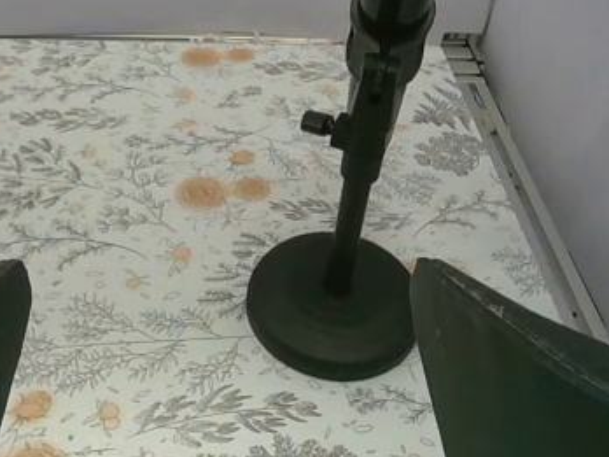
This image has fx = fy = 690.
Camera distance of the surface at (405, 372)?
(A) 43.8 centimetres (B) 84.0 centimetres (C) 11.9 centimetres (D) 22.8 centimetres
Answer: (A)
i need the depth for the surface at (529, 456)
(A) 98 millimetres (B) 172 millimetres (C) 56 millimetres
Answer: (A)
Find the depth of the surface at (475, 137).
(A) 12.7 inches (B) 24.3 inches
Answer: (B)
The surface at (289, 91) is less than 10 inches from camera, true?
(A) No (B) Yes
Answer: (A)
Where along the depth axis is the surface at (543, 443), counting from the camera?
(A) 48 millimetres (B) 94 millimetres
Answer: (B)
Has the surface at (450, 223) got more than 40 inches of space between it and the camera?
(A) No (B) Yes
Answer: (A)
